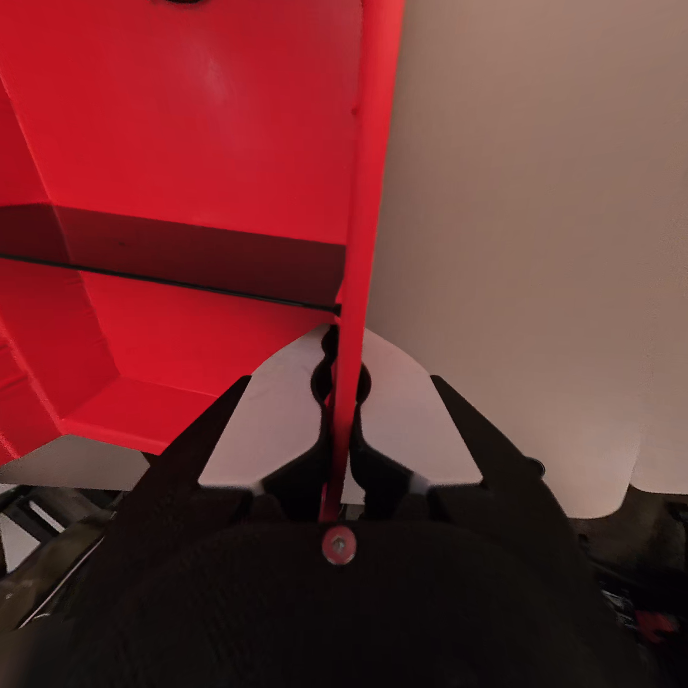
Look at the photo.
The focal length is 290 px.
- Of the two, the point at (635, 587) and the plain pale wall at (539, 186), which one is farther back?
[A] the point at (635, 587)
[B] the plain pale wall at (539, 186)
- [A] the point at (635, 587)
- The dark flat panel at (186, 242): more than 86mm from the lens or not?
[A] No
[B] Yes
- [B] Yes
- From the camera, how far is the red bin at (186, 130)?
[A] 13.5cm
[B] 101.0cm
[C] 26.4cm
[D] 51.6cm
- [A] 13.5cm
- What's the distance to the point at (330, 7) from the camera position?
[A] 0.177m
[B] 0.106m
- [B] 0.106m
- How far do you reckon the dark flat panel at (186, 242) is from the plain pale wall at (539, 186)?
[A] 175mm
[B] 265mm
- [A] 175mm
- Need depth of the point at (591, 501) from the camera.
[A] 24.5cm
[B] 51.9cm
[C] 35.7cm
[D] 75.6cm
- [A] 24.5cm
